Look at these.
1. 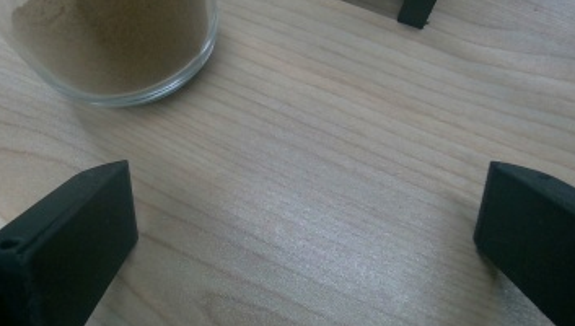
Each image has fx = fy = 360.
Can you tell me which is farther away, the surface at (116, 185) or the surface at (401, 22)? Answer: The surface at (401, 22).
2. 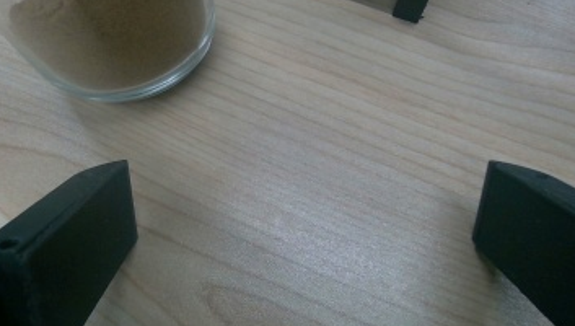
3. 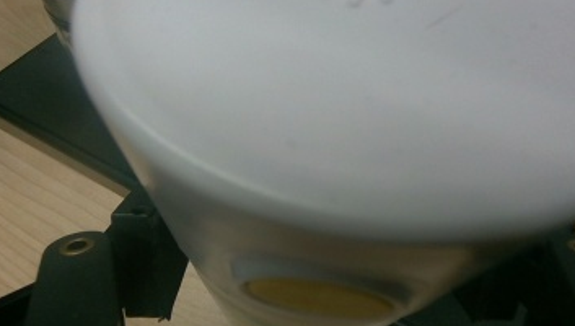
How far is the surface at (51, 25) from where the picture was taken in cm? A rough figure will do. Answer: 25 cm.
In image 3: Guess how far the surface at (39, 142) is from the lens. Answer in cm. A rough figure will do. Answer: 20 cm.
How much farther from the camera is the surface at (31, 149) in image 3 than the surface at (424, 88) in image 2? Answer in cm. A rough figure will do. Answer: 10 cm.
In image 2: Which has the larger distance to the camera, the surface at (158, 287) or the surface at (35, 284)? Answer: The surface at (158, 287).
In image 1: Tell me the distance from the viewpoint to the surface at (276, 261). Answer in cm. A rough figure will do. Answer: 7 cm.
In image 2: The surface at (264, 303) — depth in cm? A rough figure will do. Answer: 7 cm.
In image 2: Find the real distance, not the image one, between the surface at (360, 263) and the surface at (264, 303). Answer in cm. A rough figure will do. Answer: 2 cm.
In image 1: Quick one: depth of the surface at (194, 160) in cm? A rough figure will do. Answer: 8 cm.
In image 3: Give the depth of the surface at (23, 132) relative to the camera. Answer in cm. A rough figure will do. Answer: 20 cm.
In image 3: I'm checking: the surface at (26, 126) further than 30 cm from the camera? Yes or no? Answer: No.
